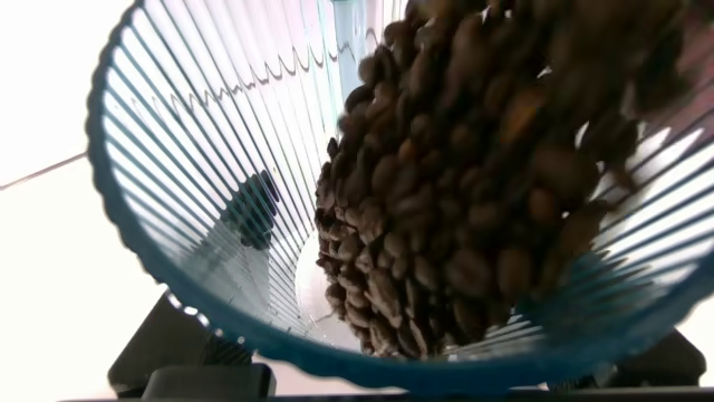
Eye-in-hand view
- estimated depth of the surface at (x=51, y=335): 236 millimetres
